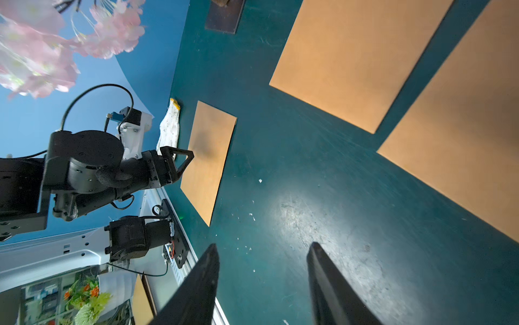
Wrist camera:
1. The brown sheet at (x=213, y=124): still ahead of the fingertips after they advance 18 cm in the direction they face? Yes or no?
Yes.
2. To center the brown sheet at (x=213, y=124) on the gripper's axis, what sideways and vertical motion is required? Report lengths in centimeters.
left: 11.1 / down: 4.8
